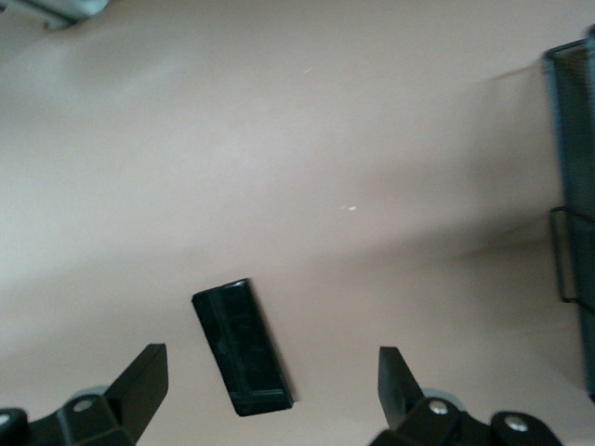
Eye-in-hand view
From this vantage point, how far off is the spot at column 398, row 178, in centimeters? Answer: 34.4 centimeters.
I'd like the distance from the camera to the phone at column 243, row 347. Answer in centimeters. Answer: 40.7 centimeters.
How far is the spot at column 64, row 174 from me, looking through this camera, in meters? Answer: 0.411 meters.
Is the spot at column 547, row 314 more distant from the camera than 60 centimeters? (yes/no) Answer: No.
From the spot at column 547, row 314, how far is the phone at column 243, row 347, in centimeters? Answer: 31.4 centimeters.
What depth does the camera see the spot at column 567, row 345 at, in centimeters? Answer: 34.5 centimeters.
